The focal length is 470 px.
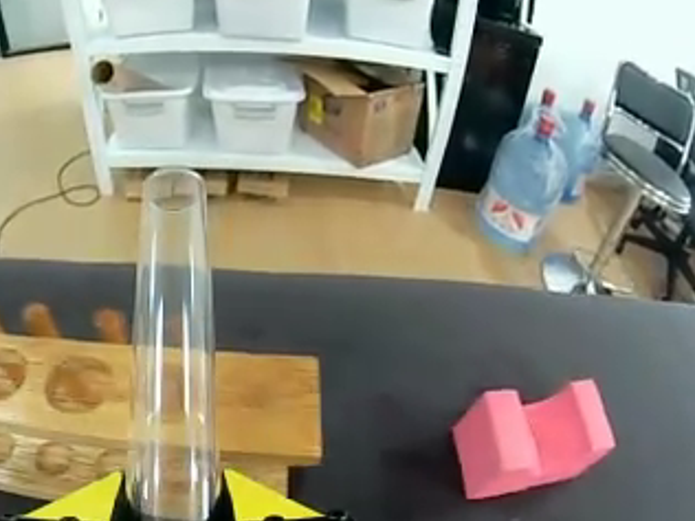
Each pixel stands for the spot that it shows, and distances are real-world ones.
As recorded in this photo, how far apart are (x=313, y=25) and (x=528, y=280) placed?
3.575 ft

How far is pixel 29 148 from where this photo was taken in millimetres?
1663

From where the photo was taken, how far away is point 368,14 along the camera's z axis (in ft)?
4.01

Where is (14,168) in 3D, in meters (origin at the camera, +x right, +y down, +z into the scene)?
(-1.340, -0.430, 1.547)

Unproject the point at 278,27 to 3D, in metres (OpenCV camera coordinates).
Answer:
(-0.144, -0.644, 1.168)

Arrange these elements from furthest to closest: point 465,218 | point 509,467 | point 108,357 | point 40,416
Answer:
point 465,218, point 509,467, point 108,357, point 40,416

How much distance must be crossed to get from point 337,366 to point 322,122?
4.576ft

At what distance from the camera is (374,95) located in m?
1.36

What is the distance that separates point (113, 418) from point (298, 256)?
132.0 centimetres

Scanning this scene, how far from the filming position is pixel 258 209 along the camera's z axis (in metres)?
1.55

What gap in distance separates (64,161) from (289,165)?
946 millimetres

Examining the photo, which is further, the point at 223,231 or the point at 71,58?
the point at 71,58

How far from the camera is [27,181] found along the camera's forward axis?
1490mm

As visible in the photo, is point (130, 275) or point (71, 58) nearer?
point (130, 275)

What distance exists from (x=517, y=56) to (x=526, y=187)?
1.539 ft

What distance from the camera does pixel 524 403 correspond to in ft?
0.85

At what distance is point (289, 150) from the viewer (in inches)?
59.99

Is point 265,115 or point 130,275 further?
point 265,115

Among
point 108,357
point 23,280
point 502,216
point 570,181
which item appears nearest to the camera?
point 108,357

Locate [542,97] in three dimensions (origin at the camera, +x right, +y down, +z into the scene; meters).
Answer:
(0.874, -0.677, 1.777)

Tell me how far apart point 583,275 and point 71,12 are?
1.91 meters

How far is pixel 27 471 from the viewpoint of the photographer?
0.15 meters

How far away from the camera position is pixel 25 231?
4.263ft
